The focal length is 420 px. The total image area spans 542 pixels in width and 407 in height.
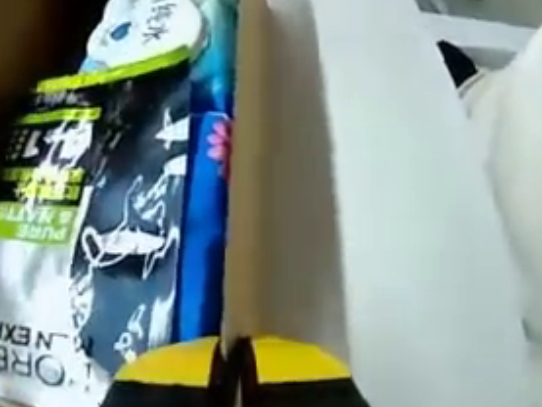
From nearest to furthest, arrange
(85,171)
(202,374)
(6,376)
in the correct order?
(202,374) → (6,376) → (85,171)

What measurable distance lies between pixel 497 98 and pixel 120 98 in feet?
0.855

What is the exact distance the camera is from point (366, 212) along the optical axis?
0.209 metres

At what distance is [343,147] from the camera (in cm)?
22.8

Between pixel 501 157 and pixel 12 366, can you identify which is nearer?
pixel 12 366

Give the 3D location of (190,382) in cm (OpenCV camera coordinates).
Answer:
(-1.8, 4.2, 8.9)

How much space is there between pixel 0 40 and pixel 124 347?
19.0 centimetres

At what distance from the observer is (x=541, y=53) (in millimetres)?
244

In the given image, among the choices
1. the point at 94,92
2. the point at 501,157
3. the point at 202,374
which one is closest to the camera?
the point at 202,374

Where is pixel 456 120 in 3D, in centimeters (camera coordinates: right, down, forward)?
(11.2, -4.7, 22.6)

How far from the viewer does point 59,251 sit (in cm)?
14.2

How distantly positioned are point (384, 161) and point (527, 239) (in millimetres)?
101

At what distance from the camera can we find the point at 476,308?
0.583 ft

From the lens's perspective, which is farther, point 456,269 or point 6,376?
point 456,269

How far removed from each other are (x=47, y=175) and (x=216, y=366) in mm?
115

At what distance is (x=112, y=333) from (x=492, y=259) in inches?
6.92

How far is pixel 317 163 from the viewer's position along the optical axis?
0.225m

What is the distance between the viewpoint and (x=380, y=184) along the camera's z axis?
0.703 feet

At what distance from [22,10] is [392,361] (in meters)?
0.289

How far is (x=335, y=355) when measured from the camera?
0.588ft

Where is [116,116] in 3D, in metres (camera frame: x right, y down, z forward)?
(-0.069, -0.039, 0.173)

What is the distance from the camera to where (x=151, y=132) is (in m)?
0.166

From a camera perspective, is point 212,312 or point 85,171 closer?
point 212,312
